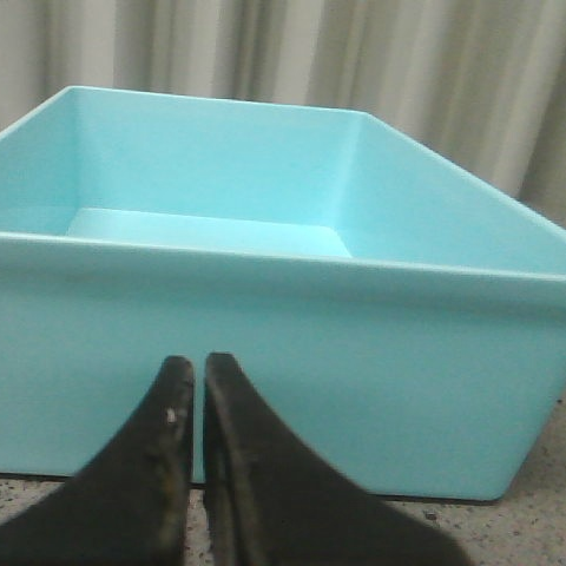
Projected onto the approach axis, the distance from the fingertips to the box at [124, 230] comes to 0.332 m.
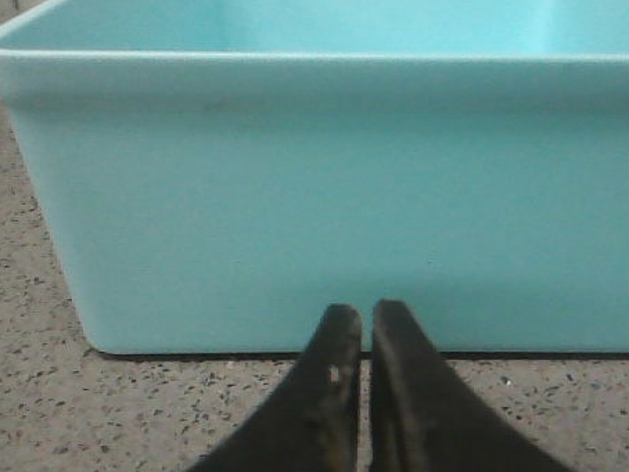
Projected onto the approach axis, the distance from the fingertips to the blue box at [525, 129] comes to 0.074 m.
